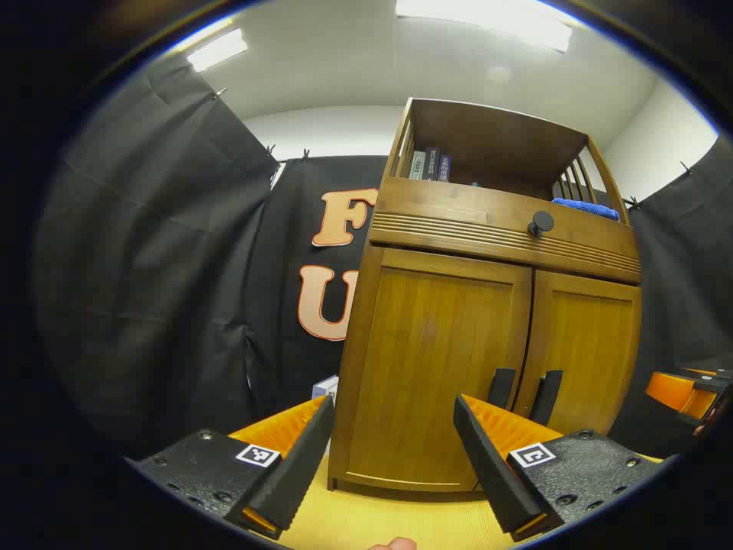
Quick one: the spot at pixel (x=563, y=417) nearer the lens than the spot at pixel (x=234, y=231)? Yes or no? -> yes
Identify the one closer to the camera: the spot at pixel (x=318, y=130) or the spot at pixel (x=515, y=345). -> the spot at pixel (x=515, y=345)
Is the spot at pixel (x=552, y=270) more remote from the camera than the spot at pixel (x=334, y=168)? Yes or no? -> no
What's the distance to the spot at pixel (x=495, y=303) from the camera position, in mm? No need to be exact. Spell it out. -> three hundred twelve millimetres
